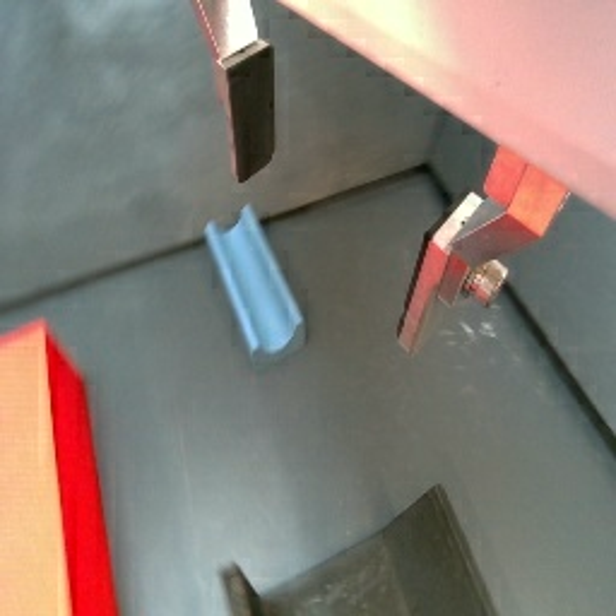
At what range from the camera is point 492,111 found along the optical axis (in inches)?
2.61

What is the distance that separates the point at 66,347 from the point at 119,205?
0.297ft

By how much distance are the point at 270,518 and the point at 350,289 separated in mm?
139

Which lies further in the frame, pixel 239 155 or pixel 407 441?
pixel 407 441

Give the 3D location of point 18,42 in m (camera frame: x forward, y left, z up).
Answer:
(0.269, 0.203, 0.145)

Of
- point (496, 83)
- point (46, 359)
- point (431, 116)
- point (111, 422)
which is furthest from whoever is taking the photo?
point (431, 116)

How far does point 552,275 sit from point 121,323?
0.313 m

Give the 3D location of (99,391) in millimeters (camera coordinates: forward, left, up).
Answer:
(260, 139, -42)

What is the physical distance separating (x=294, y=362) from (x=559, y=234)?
196mm

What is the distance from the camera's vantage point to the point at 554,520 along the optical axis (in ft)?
0.694

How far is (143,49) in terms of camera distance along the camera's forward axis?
285 mm

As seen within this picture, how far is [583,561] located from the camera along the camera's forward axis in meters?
0.202

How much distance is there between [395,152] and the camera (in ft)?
1.109

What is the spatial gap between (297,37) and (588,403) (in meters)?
0.292

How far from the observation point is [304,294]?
29.2 cm

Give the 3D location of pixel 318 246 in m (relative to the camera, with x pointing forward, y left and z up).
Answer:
(0.315, -0.015, 0.040)

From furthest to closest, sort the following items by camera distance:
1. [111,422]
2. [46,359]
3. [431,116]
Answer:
[431,116], [111,422], [46,359]

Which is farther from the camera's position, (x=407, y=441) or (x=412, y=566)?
(x=407, y=441)

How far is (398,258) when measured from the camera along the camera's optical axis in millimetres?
306

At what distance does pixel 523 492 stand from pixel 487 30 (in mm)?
219

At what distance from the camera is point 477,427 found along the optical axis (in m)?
0.239

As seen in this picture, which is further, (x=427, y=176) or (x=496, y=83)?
(x=427, y=176)

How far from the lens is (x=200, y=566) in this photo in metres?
0.208
